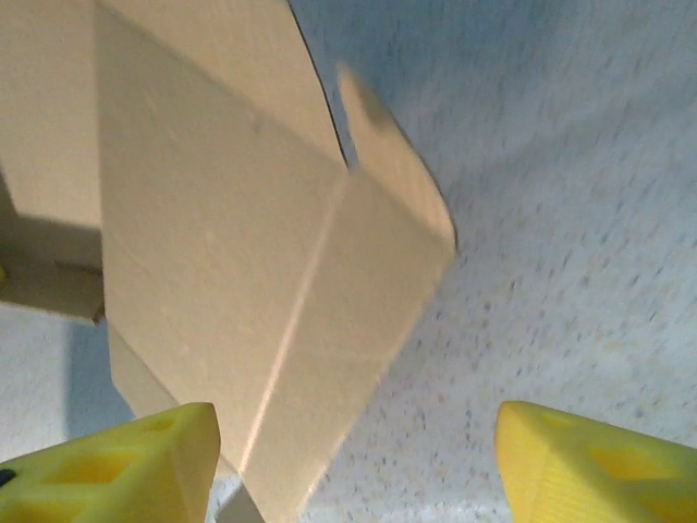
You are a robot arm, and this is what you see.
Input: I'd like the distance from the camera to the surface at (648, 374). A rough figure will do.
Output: 20 cm
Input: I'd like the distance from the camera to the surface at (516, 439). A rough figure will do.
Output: 8 cm
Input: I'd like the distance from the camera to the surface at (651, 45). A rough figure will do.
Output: 20 cm
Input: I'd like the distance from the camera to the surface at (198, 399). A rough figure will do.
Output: 23 cm
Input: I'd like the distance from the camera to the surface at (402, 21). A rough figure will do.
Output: 27 cm
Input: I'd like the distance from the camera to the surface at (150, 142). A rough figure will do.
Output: 18 cm
